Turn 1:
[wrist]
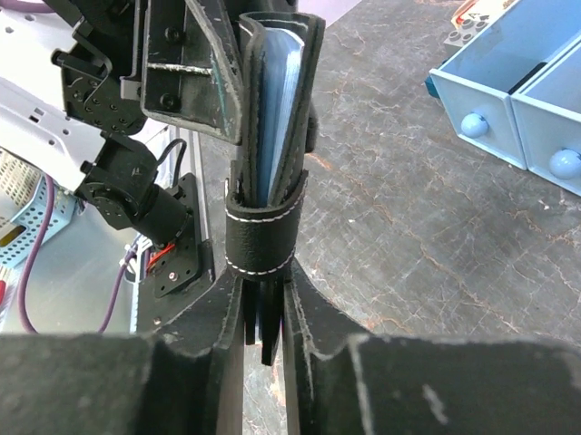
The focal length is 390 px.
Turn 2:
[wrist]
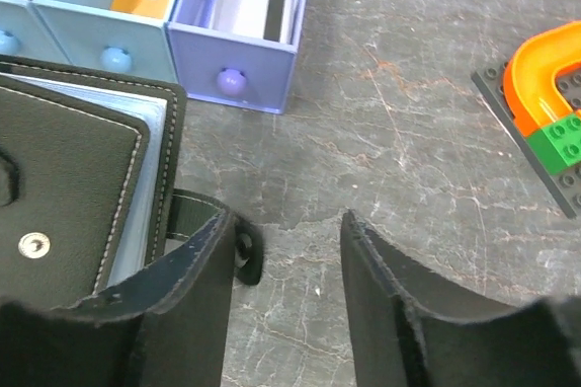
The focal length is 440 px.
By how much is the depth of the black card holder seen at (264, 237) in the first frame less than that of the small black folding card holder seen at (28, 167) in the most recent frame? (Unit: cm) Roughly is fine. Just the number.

3

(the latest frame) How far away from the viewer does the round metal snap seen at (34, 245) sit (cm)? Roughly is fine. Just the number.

14

